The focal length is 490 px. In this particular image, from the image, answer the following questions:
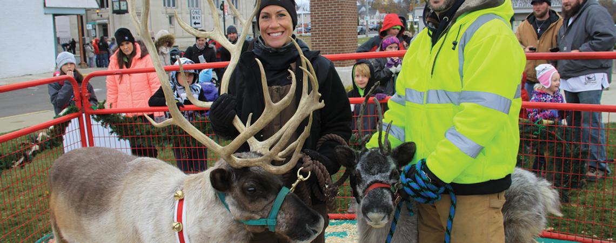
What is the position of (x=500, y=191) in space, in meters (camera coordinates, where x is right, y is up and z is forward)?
(1.05, -0.38, 2.64)

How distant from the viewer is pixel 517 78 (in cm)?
241

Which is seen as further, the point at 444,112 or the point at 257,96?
the point at 257,96

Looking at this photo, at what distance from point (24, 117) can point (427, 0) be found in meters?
13.9

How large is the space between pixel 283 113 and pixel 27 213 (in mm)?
3829

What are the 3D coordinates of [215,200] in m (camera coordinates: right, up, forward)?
(-0.57, -0.49, 3.01)

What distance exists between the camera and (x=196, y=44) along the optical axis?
11.3 meters

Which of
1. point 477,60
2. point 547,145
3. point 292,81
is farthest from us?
point 547,145

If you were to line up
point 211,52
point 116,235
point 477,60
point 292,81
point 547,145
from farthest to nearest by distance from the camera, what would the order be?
point 211,52 > point 547,145 > point 116,235 > point 292,81 > point 477,60

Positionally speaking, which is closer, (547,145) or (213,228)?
(213,228)

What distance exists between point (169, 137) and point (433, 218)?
380cm

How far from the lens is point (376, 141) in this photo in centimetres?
315

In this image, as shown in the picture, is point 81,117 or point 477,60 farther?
point 81,117

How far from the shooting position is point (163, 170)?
3670 mm

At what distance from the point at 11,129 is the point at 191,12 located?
8303 millimetres

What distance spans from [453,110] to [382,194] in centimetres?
64

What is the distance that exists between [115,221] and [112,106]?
337cm

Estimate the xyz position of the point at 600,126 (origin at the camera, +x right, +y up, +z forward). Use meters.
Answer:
(3.19, -0.06, 5.29)

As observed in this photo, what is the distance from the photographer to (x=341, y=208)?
18.9 feet

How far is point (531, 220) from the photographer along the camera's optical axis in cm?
329

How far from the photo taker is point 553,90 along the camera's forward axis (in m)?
6.05

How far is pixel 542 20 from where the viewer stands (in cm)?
761

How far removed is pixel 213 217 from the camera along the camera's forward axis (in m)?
3.00
